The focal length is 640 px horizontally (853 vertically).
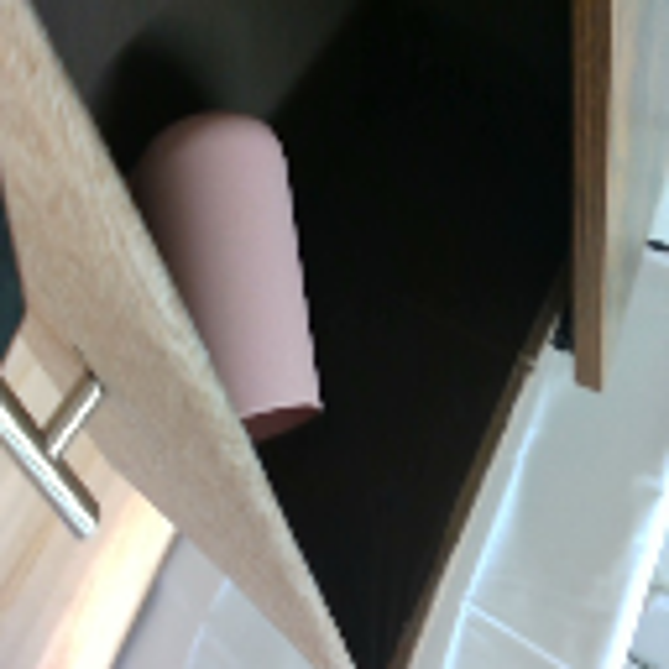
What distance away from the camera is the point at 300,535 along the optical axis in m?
0.308

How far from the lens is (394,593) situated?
28.7 cm

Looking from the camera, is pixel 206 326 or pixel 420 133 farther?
pixel 420 133

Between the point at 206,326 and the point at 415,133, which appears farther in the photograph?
the point at 415,133

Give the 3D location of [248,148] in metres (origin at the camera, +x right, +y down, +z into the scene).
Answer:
(-0.041, -0.064, 0.302)

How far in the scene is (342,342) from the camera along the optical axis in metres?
0.350

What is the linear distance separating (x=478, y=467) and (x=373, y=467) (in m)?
0.050

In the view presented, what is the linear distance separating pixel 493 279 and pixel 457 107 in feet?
0.360

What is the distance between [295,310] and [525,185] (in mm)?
156

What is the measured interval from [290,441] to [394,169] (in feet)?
0.492

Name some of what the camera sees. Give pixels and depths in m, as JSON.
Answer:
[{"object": "pale pink mug", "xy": [237, 263], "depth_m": 0.294}]

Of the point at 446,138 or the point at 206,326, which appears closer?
the point at 206,326

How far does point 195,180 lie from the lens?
0.963 ft

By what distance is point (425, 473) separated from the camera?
0.308m

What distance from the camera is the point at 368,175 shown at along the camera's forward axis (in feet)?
1.323

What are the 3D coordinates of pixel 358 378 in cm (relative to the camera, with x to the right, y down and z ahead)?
(1.2, 1.8, 33.8)

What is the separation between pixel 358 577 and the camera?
294mm

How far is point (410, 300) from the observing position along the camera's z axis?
354mm
